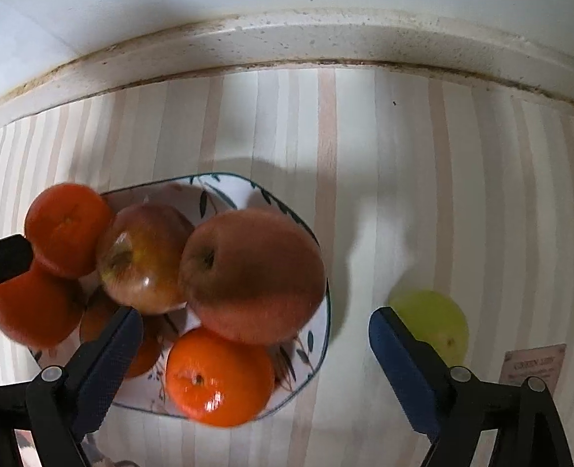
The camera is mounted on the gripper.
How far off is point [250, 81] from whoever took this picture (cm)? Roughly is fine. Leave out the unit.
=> 21
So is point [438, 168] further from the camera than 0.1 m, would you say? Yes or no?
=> yes
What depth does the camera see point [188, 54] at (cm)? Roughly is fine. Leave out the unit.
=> 19
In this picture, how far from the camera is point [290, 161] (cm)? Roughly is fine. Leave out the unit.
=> 20
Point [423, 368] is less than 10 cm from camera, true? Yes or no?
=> yes
